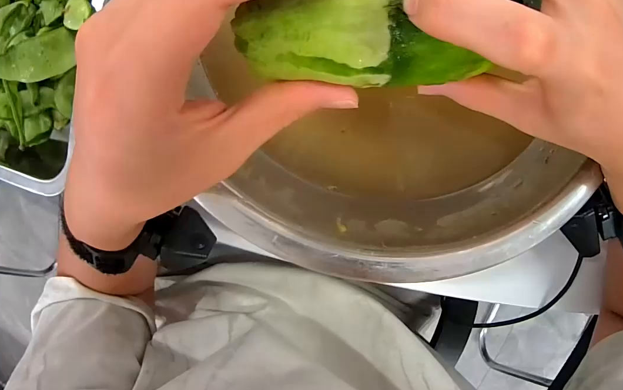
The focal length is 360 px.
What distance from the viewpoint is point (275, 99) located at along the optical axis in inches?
5.39

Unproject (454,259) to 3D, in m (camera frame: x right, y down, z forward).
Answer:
(0.075, 0.035, 0.179)

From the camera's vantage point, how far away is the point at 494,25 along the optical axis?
8.0 cm

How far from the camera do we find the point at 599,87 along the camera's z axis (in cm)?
9.8

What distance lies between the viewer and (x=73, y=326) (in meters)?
0.229

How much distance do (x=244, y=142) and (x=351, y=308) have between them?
0.210 metres

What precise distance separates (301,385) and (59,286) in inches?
8.83

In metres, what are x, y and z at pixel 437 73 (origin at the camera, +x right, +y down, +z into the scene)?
(0.050, -0.047, 0.132)

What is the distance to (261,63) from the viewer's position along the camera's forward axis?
0.122 metres

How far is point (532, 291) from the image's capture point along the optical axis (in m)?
0.278

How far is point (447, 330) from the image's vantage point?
395mm

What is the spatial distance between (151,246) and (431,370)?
0.214 metres

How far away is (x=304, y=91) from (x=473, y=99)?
3.52 inches

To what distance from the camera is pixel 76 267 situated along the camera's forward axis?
267 millimetres

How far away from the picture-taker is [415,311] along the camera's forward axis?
43.9 cm

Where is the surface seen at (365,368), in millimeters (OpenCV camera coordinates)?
(45, 150, 284)
